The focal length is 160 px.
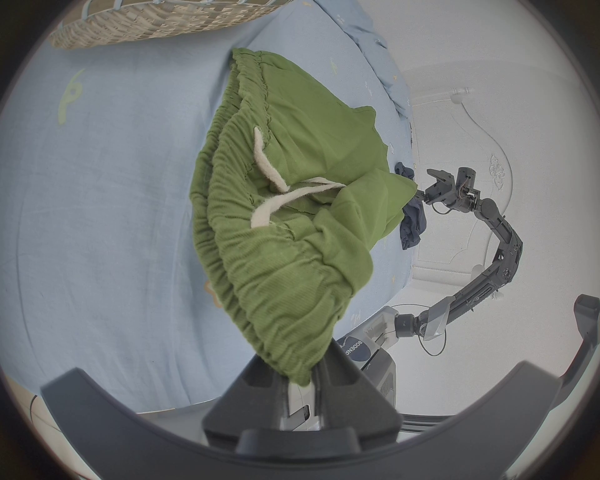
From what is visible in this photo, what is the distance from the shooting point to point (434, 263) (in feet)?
2.57

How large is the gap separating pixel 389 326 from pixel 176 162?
2.120ft

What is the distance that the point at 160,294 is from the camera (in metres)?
0.09

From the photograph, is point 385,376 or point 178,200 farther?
point 385,376

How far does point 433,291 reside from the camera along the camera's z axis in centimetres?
75.9

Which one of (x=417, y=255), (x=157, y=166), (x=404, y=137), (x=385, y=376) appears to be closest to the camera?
(x=157, y=166)

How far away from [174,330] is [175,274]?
0.151 ft

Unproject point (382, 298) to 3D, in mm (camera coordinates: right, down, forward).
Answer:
(285, 200, 503)

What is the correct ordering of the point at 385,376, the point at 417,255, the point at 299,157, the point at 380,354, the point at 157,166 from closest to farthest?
the point at 157,166
the point at 299,157
the point at 385,376
the point at 380,354
the point at 417,255

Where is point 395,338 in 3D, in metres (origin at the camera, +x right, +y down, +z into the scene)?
(0.334, 0.342, 0.462)

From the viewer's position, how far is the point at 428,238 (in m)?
0.82

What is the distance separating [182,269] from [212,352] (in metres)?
0.08

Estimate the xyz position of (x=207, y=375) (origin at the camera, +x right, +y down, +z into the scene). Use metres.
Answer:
(-0.088, 0.130, 0.114)

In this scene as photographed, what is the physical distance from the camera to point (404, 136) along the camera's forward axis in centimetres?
70.8

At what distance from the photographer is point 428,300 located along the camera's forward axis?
762 mm

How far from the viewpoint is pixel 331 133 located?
0.17 meters

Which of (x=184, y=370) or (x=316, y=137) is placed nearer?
(x=184, y=370)

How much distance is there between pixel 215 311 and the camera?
0.404 feet

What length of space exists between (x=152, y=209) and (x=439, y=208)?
1.18m

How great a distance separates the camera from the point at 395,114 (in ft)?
1.91

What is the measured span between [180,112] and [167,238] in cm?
9.9

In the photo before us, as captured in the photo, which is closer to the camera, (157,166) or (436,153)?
(157,166)

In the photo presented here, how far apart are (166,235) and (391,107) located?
2.993 ft
